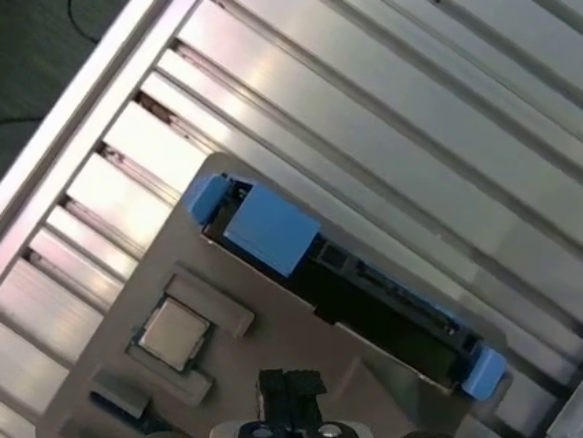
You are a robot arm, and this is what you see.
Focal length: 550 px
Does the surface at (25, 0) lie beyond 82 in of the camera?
No
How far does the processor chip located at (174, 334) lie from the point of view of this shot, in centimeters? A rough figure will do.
Close to 32 cm.
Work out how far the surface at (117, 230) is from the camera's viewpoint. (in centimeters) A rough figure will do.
That's 33 cm.
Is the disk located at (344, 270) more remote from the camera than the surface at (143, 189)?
No
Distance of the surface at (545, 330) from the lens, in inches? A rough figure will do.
I'd say 14 in.
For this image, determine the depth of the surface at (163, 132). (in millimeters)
333 mm, roughly.
